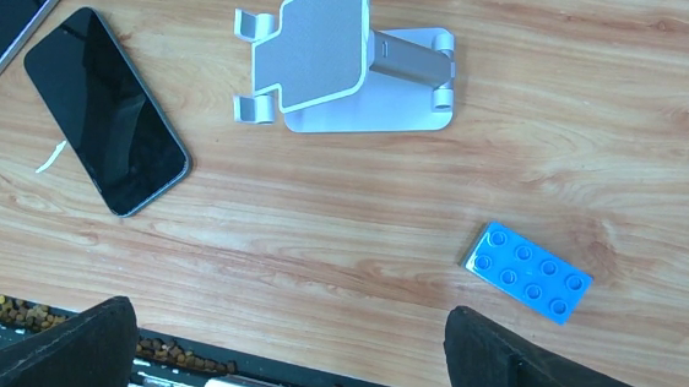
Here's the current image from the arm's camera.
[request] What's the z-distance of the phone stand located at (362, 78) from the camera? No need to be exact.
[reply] roughly 25 cm
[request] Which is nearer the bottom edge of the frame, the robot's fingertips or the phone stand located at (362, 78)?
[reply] the robot's fingertips
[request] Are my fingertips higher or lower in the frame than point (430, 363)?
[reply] higher
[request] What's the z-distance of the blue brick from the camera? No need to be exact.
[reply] roughly 30 cm
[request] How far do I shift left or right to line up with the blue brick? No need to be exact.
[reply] right: 12 cm
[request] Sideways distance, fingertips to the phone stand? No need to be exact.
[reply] right: 3 cm
